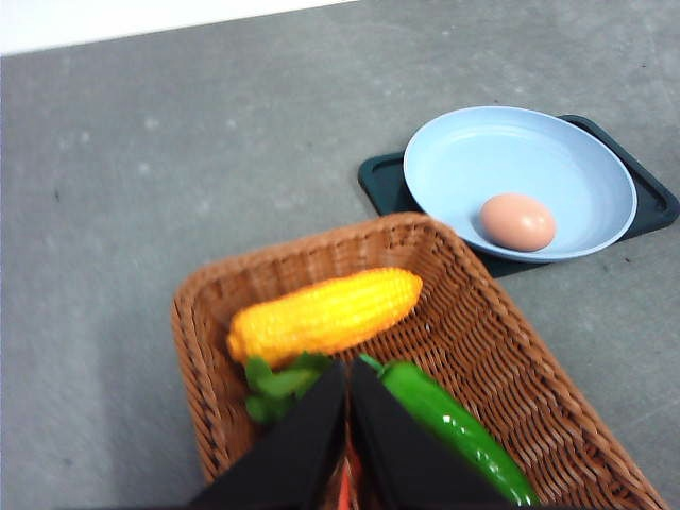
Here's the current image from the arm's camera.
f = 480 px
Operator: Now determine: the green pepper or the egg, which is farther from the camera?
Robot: The egg
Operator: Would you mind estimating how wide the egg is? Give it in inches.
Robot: Approx. 2.4 inches
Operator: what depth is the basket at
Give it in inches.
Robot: Approx. 12.4 inches
